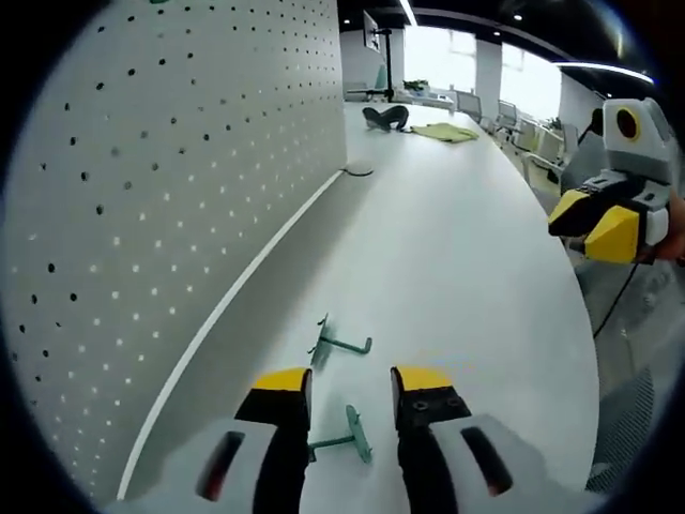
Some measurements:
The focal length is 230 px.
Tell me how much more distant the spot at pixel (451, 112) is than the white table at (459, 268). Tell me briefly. Just about 0.968 m.
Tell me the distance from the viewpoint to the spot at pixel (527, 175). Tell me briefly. Around 0.920 m.
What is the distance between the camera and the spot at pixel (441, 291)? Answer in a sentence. Its depth is about 0.208 m.
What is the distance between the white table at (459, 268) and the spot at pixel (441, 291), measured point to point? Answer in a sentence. I get 0.043 m.
